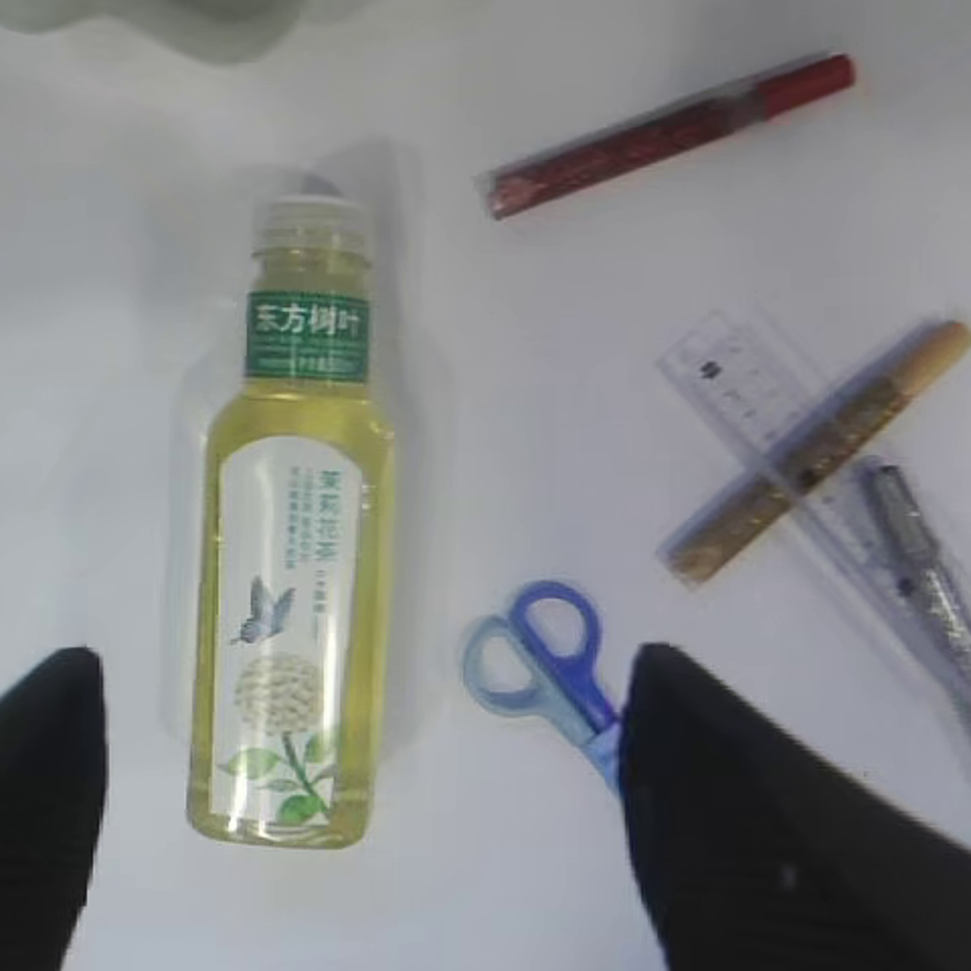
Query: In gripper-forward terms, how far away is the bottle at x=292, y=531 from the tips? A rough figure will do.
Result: ~7 in
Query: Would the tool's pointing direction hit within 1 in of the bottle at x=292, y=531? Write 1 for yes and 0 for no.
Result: 0
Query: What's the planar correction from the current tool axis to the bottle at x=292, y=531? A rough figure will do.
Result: left: 1 in; down: 2 in
